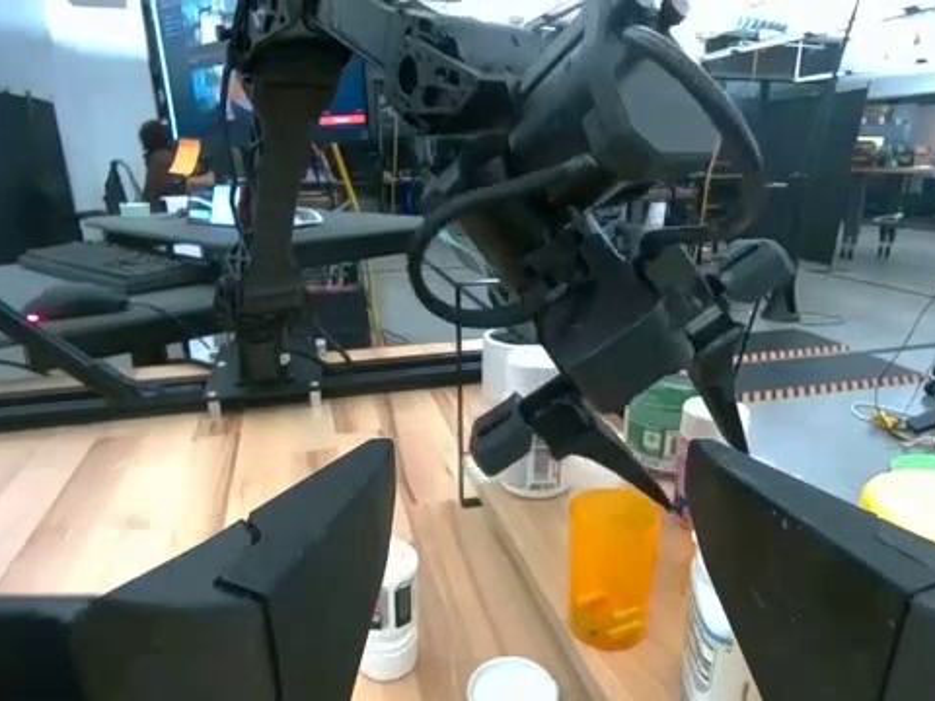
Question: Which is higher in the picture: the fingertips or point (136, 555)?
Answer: The fingertips

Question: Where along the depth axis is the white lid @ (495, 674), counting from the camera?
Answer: About 13.2in

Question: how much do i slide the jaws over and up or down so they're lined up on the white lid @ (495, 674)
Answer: Left by 0.3in and down by 8.8in

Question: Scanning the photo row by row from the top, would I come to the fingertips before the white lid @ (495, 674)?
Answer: Yes

